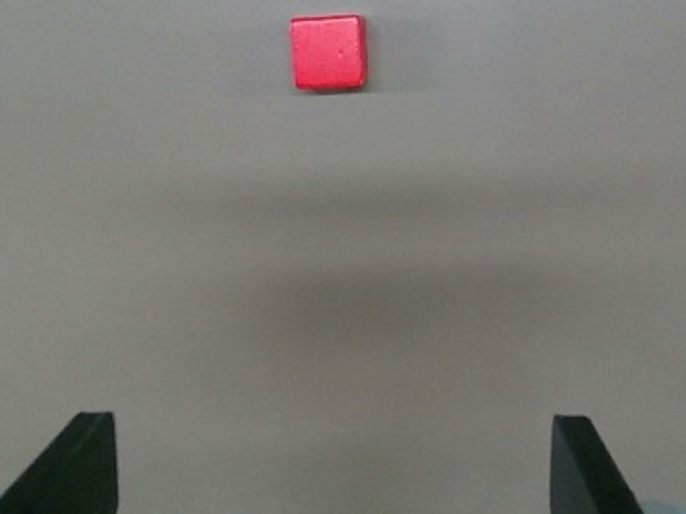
The red block near (328, 40), left or right of the fingertips, and how much, in mm? Reply in plain English. -> The lateral shift required before the jaws line up with the red block near (328, 40) is 29 mm to the left.
Ignoring left-right and up-down, how far ahead of the fingers along the tool axis is the red block near (328, 40), in mm? Reply in plain English. -> Along the tool axis, the red block near (328, 40) sits beyond the tool tip by 367 mm.
